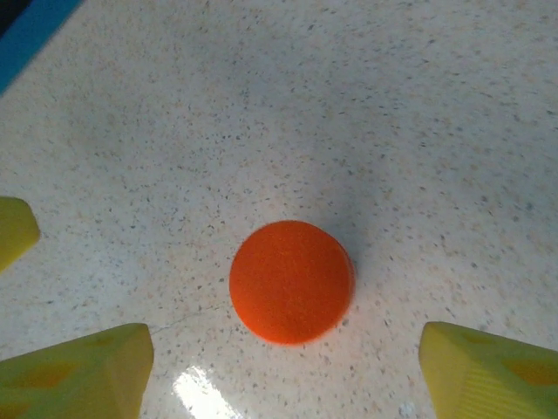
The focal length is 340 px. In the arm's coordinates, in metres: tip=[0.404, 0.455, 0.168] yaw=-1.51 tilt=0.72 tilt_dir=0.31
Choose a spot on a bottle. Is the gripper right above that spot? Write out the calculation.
Bottle: at (293, 281)
Spot straight below the gripper: (307, 326)
Gap right in the image ≈ -0.006 m
Gap up in the image ≈ 0.016 m
Image right, in the arm's axes = (cos(yaw), sin(yaw)) = (cos(-1.51), sin(-1.51)) = (0.061, -0.998)
Image up, in the arm's axes = (-sin(yaw), cos(yaw)) = (0.998, 0.061)
Move = gap right · image right + gap up · image up = -0.006 · (0.061, -0.998) + 0.016 · (0.998, 0.061) = (0.016, 0.007) m
New position = tip + move = (0.404, 0.455) + (0.016, 0.007) = (0.420, 0.462) m
Length of the move = √(0.016² + 0.007²) = 0.017 m
Lined up (within 0.02 m)? 0.017 < 0.02, so yes
